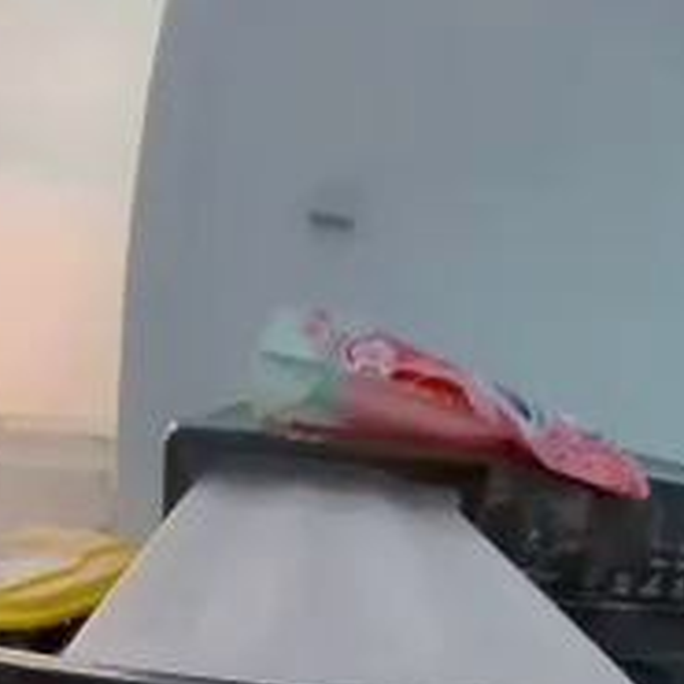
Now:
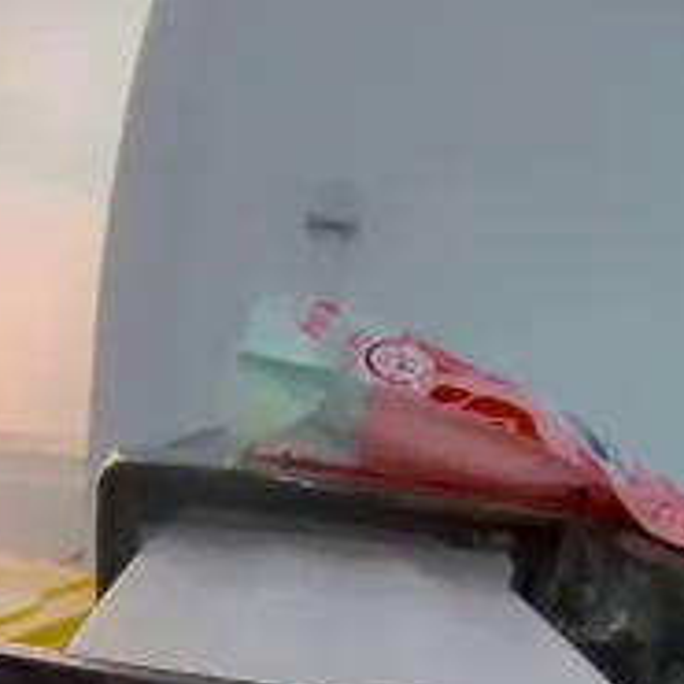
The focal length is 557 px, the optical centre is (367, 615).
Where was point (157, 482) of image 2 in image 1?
[210, 447]
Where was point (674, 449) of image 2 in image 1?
[654, 418]
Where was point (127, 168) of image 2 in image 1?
[147, 173]
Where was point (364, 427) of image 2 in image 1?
[349, 399]
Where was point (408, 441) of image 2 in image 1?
[379, 409]
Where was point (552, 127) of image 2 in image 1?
[535, 123]
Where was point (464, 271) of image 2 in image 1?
[454, 260]
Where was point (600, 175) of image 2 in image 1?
[580, 166]
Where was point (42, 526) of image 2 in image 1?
[73, 501]
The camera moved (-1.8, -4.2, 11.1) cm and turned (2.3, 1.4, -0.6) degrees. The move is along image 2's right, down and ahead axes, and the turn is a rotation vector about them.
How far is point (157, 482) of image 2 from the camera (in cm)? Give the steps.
In image 1: (210, 447)
Lens distortion: too large to triangulate
Depth by eye ≈ 22.4 cm
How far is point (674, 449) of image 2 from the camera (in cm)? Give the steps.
In image 1: (654, 418)
Lens distortion: too large to triangulate
Depth by eye ≈ 103.3 cm
